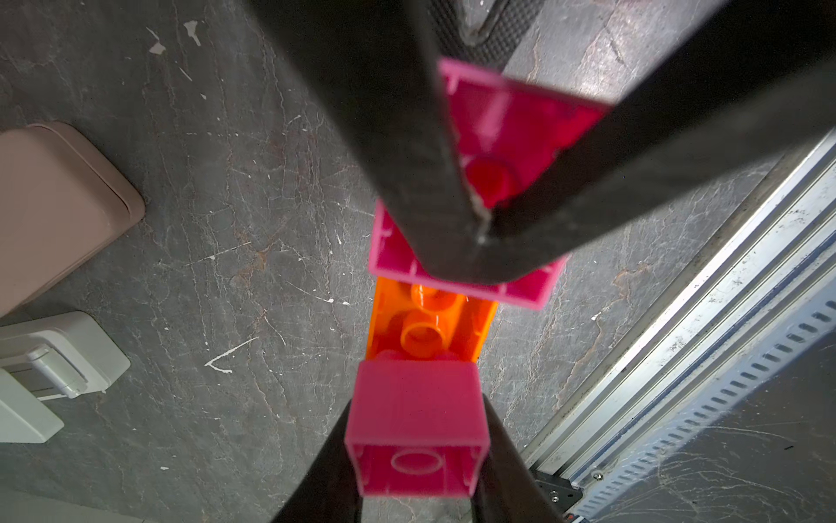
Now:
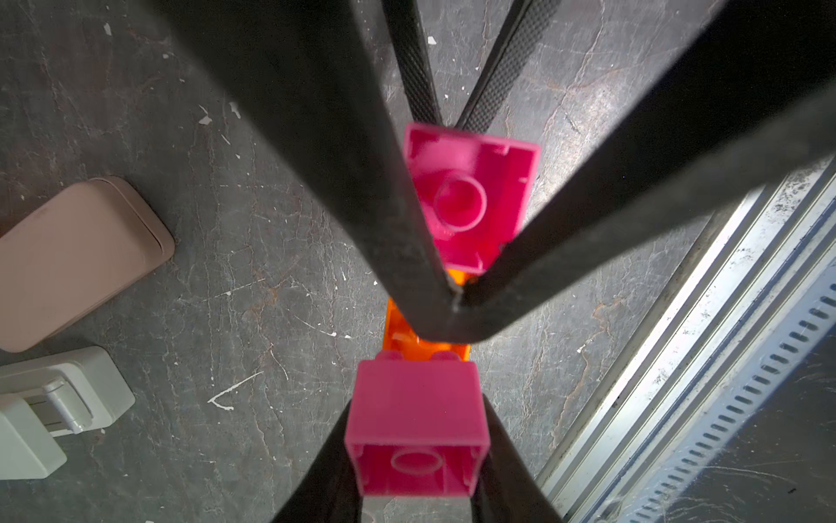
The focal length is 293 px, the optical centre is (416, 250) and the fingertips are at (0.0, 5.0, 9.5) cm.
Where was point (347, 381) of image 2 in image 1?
[347, 346]
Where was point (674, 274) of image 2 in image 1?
[711, 239]
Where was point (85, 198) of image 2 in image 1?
[26, 148]
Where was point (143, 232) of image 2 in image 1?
[103, 190]
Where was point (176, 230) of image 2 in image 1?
[143, 187]
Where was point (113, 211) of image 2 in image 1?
[60, 165]
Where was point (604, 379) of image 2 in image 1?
[617, 346]
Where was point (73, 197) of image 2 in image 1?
[11, 147]
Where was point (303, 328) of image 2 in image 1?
[297, 294]
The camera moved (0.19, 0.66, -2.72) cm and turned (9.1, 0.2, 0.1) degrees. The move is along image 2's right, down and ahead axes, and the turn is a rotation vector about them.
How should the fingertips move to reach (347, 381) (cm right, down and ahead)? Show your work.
Same point in image 1: (347, 346)
Lens distortion: small, but non-square pixels can throw off triangulation
Depth by eye ≈ 26.8 cm
Right of the camera ≈ -6.4 cm
Down from the camera ≈ 11.2 cm
From the fingertips = (right, down, depth) − fingertips = (-6.4, 11.2, 26.8) − (0.0, 5.0, 9.5) = (-6.4, 6.2, 17.3) cm
Would closing now pinch that exact spot? no
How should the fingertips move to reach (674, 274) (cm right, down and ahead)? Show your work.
Same point in image 1: (711, 239)
Lens distortion: small
Without the rotation = (711, 239) rotated by (-9.1, -0.2, -0.1) degrees = (711, 285)
Parallax in x = 711 − 674 = 37 px
Pixels from centre = 711 − 416 = 295 px
Depth = (focal length × move right − pixels from centre × move ahead) / parallax = (293 × 0.19 − 295 × (-2.72)) / 37 = (55.67 − (-802.4)) / 37 = 858.07 / 37 = 23.2 cm
Right of the camera = (x − centre x) × depth / focal length = (674 − 416) × 23.2 / 293 = 20.4 cm
Down from the camera = (y − centre y) × depth / focal length = (274 − 250) × 23.2 / 293 = 1.9 cm
From the fingertips = (right, down, depth) − fingertips = (20.4, 1.9, 23.2) − (0.0, 5.0, 9.5) = (20.4, -3.1, 13.7) cm
Would closing now pinch that exact spot? no
